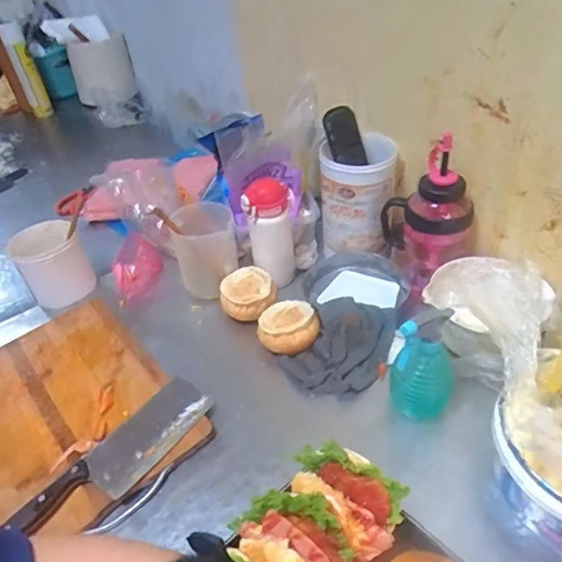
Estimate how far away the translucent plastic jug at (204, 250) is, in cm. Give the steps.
Edge pixels: (198, 201), (210, 300)
Real size ≈ 17.8 cm
Apparent size = √((210 − 198)² + (300 − 201)²) = 100 px
Focal length ≈ 490 px
Distance from the camera = focal length × real size ÷ apparent size = 490 × 17.8 ÷ 100 = 87.2 cm
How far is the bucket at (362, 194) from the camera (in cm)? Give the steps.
Edge pixels: (366, 132), (372, 252)
Real size ≈ 21.2 cm
Apparent size = √((372 − 366)² + (252 − 132)²) = 120 px
Distance from the camera = focal length × real size ÷ apparent size = 490 × 21.2 ÷ 120 = 86.6 cm
